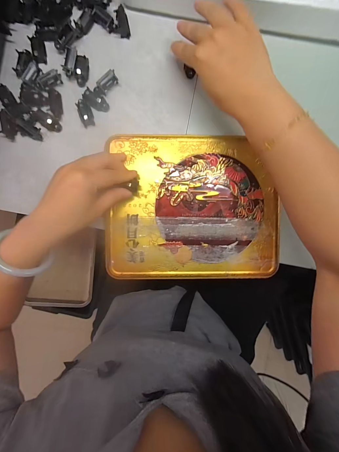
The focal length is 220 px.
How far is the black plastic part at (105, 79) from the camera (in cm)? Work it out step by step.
Edges: (96, 86), (114, 70)
Real size ≈ 3.2 cm
Size in pixels = √((114 − 96)² + (86 − 70)²) = 24 px
Distance = focal length × real size / size in pixels = 220 × 3.2 / 24 = 29.3 cm
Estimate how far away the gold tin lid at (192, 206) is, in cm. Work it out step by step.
Edges: (106, 216), (279, 215)
Real size ≈ 23.4 cm
Size in pixels = √((279 − 106)² + (216 − 215)²) = 173 px
Distance = focal length × real size / size in pixels = 220 × 23.4 / 173 = 29.8 cm
